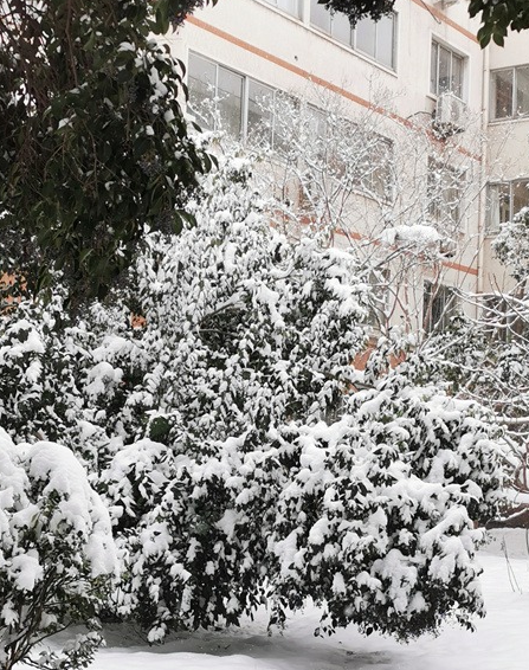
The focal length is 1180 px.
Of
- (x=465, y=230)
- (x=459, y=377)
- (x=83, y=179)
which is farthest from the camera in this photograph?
(x=465, y=230)

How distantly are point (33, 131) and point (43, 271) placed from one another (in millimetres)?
758

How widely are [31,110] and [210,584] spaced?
4.75m

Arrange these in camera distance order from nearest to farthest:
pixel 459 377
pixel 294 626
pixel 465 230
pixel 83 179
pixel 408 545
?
pixel 83 179, pixel 408 545, pixel 294 626, pixel 459 377, pixel 465 230

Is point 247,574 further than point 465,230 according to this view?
No

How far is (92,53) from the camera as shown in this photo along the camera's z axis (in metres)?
5.55

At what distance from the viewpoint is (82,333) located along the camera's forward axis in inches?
406

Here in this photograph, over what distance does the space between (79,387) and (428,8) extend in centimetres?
1509

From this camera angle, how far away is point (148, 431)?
9887mm

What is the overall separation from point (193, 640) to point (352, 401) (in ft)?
8.17

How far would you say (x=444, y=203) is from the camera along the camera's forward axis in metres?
18.5

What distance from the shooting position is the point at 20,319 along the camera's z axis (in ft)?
33.3

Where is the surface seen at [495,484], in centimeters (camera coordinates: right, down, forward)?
(195, 127, 1005)

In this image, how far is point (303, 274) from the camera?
411 inches

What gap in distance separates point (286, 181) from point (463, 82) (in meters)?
8.64

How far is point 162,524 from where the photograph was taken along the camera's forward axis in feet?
31.1

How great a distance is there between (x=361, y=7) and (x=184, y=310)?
513cm

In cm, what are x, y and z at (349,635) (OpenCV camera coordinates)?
(80, 282, 1114)

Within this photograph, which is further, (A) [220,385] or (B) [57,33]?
(A) [220,385]

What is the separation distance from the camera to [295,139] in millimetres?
18716

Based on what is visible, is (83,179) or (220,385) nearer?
(83,179)

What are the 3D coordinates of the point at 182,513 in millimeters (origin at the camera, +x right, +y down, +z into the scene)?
(-668, 1456, 9616)

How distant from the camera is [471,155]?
21619 millimetres
